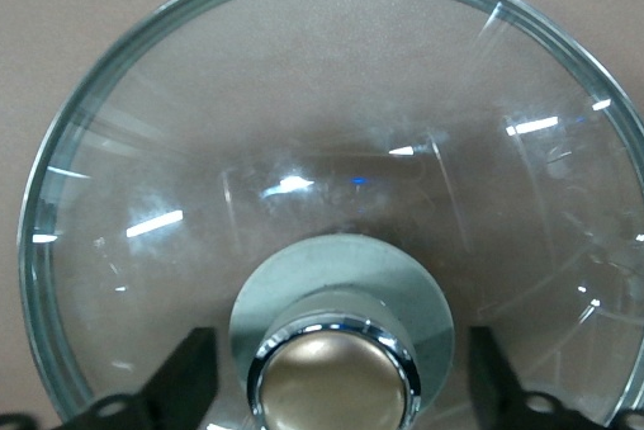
> Please find the distance between the brass-coloured knob at [332, 393] and the gripper's fingertips.
45mm
